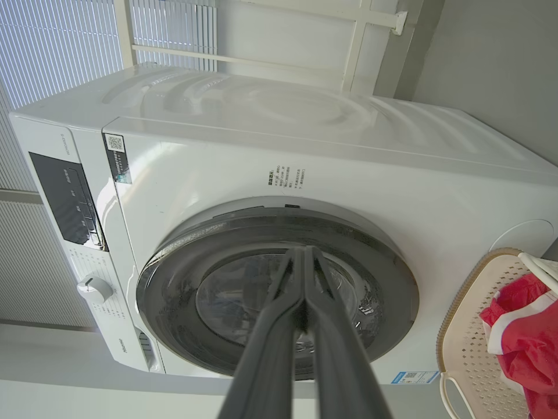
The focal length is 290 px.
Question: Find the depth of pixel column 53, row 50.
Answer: Around 105.2 cm.

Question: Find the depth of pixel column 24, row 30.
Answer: Around 101.4 cm.

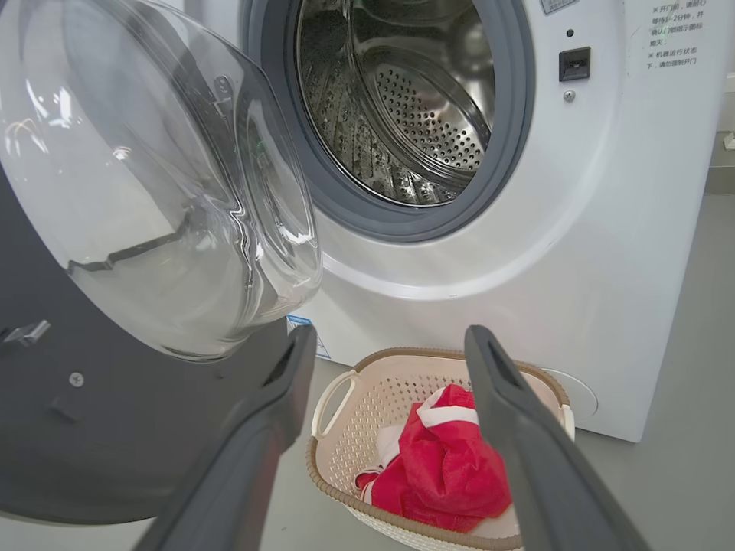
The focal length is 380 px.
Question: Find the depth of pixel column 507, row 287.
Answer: Around 40.1 cm.

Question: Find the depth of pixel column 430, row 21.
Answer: Around 59.5 cm.

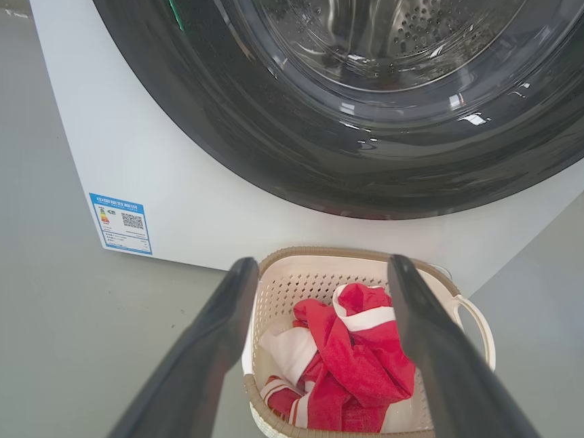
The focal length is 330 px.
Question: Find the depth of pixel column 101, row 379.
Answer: Around 41.5 cm.

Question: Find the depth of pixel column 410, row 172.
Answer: Around 31.5 cm.

